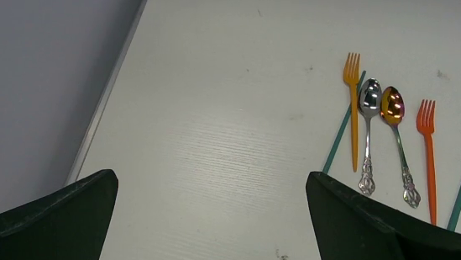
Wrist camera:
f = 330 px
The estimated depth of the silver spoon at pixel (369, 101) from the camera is 0.447m.
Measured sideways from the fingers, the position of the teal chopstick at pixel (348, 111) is 0.180m right.
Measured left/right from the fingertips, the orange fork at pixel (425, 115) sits 0.284m right.
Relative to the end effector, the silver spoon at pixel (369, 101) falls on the right.
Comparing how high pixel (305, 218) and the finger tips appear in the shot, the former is lower.
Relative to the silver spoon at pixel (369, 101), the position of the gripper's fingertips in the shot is lower.
